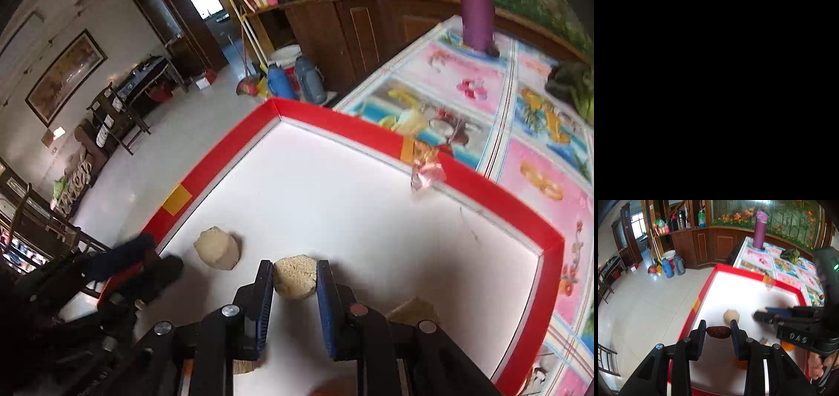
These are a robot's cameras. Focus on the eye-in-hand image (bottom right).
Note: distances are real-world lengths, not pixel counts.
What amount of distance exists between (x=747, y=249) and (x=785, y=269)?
0.664 feet

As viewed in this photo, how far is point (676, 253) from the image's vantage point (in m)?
1.362

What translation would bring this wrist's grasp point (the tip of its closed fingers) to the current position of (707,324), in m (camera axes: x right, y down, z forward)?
(-0.017, 0.008, 0.025)

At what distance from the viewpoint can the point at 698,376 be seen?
0.101 m

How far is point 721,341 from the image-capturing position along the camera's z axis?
0.452ft

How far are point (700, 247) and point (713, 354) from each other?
1458 millimetres

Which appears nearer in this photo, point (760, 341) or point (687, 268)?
point (760, 341)

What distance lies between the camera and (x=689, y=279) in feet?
4.592

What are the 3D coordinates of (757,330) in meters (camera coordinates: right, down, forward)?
(0.072, 0.055, 0.149)

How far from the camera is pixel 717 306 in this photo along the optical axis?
0.583ft

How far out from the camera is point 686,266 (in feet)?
5.079

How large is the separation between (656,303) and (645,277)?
0.998 meters

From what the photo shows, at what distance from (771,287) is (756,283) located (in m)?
0.047

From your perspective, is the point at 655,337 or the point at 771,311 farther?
the point at 655,337

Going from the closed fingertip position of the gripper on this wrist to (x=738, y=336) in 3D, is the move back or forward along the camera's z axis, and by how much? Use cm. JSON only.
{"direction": "back", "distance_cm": 4.7}

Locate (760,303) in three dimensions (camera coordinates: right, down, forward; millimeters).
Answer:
(93, 8, 187)

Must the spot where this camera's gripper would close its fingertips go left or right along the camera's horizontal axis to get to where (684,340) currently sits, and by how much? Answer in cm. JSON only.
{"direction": "left", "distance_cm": 3.0}

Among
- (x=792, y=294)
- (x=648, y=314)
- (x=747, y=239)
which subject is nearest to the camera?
(x=792, y=294)

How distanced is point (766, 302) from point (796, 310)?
0.246 ft

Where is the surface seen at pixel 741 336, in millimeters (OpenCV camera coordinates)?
(23, 36, 84)

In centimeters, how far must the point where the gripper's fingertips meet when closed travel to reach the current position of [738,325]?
4.6

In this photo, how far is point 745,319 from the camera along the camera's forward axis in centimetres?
16.3

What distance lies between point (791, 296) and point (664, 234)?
5.798 feet

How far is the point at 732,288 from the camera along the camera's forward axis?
0.688ft

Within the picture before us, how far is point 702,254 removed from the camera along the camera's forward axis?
1.365 meters

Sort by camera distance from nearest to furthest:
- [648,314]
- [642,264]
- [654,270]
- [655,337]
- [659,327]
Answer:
[655,337]
[659,327]
[648,314]
[654,270]
[642,264]

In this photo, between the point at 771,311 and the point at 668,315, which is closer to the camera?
the point at 771,311
